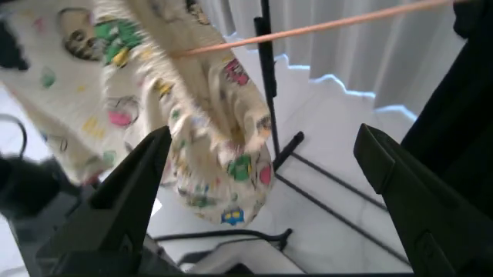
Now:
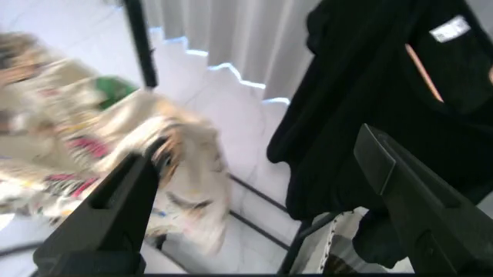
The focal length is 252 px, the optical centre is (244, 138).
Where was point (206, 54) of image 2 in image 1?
[308, 68]
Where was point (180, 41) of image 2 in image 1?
[283, 58]
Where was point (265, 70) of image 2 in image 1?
[374, 79]
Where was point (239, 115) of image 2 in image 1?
[347, 125]
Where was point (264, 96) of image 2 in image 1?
[375, 105]
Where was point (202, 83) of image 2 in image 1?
[306, 96]
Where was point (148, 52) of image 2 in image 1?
[267, 69]
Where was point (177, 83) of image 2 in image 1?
[281, 98]
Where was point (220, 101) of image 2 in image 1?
[326, 113]
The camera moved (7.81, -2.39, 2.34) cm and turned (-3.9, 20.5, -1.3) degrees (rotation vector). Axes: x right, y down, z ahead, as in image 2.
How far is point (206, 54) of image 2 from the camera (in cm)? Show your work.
In image 1: (308, 68)
Lens distortion: small
With the camera's turn undone = (308, 68) rotated by (3.9, -20.5, 1.3) degrees = (219, 52)
Shift in x = 219 − 206 = 13 px
Pixels from centre = 219 − 244 = -25 px
Depth = (focal length × move right − pixels from centre × move ahead) ÷ shift = (252 × 7.81 − (-25) × 2.34) ÷ 13 = (1968.12 − (-58.5)) ÷ 13 = 2026.62 ÷ 13 = 155.9 cm
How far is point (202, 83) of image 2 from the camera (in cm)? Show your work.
In image 1: (306, 96)
Lens distortion: small
With the camera's turn undone = (306, 96) rotated by (3.9, -20.5, 1.3) degrees = (216, 80)
Shift in x = 216 − 202 = 14 px
Pixels from centre = 216 − 244 = -28 px
Depth = (focal length × move right − pixels from centre × move ahead) ÷ shift = (252 × 7.81 − (-28) × 2.34) ÷ 14 = (1968.12 − (-65.52)) ÷ 14 = 2033.64 ÷ 14 = 145.3 cm
